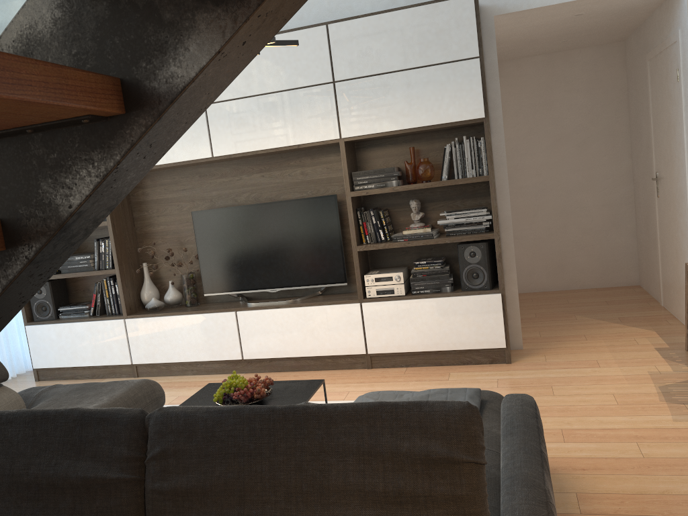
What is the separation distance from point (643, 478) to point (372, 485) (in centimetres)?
200

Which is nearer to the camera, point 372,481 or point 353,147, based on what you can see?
point 372,481

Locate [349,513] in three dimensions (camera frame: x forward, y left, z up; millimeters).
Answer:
(1014, -10, -435)

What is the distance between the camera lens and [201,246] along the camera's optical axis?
189 inches

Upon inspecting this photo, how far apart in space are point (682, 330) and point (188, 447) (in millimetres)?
4333

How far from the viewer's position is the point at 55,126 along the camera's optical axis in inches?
34.0

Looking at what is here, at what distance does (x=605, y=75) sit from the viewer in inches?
229

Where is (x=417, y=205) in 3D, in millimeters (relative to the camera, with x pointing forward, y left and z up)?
(4329, -535, 383)

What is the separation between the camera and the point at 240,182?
479 centimetres

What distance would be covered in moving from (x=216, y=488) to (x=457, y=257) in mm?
3550

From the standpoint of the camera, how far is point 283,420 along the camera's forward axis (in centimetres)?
108

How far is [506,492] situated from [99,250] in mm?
4301

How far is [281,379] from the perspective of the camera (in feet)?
14.6

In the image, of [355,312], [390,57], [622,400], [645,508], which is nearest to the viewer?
[645,508]

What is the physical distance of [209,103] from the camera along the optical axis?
0.91 m

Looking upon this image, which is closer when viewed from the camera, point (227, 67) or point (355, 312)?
point (227, 67)

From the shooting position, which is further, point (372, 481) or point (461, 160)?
point (461, 160)

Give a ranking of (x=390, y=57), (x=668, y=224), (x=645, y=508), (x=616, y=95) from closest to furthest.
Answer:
(x=645, y=508) < (x=390, y=57) < (x=668, y=224) < (x=616, y=95)

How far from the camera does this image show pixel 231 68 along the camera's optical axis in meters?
0.87

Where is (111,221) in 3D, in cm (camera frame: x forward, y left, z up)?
(480, 187, 29)

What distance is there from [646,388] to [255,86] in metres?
3.22

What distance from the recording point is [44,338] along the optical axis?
5105mm

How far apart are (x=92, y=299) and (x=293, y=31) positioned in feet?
9.06
